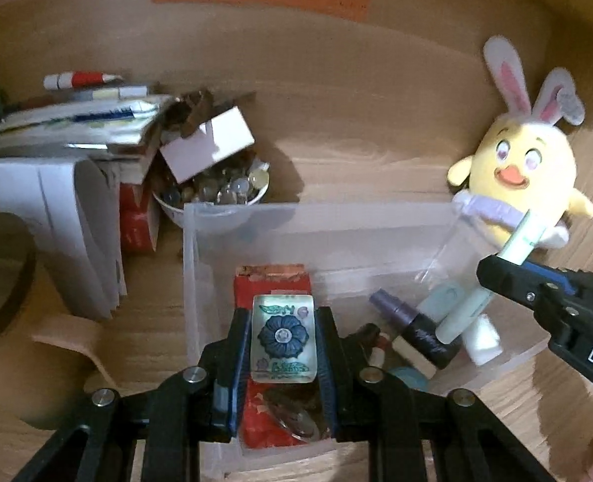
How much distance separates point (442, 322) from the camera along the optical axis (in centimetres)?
20.0

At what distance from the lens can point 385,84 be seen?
302 millimetres

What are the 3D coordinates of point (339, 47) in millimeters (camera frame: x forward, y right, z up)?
(263, 45, 196)

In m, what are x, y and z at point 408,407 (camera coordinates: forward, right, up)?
(0.063, 0.028, -0.040)

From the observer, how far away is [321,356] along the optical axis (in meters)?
0.10

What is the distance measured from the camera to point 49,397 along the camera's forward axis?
0.11 meters

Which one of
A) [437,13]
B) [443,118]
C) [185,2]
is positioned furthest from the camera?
[443,118]

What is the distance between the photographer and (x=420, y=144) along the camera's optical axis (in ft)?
1.20

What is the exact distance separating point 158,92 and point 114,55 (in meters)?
0.06

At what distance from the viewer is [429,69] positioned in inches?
11.64

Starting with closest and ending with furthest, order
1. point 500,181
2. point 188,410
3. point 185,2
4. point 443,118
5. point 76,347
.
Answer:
point 188,410, point 76,347, point 185,2, point 500,181, point 443,118

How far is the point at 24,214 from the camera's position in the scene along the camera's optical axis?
12.7cm

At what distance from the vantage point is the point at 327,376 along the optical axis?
82 millimetres

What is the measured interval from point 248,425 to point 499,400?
0.21 m

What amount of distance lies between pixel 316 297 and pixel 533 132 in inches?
12.71

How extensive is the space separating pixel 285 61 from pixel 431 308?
0.27 metres

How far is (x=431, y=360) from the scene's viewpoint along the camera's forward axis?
0.20 metres

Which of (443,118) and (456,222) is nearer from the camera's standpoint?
(456,222)

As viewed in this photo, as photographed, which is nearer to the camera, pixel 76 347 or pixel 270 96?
pixel 76 347

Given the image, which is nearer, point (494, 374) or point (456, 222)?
point (494, 374)

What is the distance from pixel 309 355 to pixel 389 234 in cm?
18.3

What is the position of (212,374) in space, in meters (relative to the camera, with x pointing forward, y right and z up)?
(0.080, -0.024, -0.039)

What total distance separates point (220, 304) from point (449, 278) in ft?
0.76
